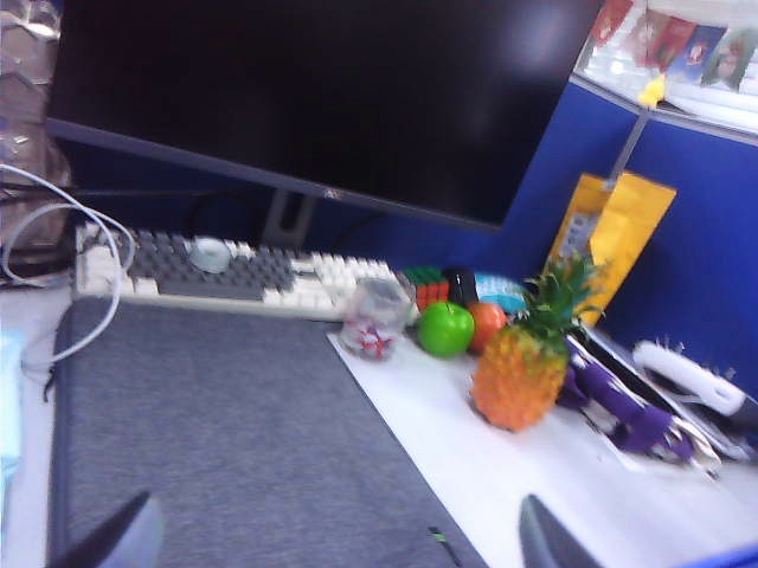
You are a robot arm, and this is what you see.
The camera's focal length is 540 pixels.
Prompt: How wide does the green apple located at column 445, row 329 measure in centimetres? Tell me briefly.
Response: 7.6 cm, roughly.

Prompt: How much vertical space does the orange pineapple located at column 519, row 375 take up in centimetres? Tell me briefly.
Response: It's 20.2 cm tall.

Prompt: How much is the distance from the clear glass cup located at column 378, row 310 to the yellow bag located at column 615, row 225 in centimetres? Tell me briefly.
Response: About 53.7 cm, straight-line.

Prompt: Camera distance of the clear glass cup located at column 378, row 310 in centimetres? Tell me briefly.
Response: Approximately 65.5 cm.

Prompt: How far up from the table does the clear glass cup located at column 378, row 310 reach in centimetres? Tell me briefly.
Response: Its top is 8.5 cm up.

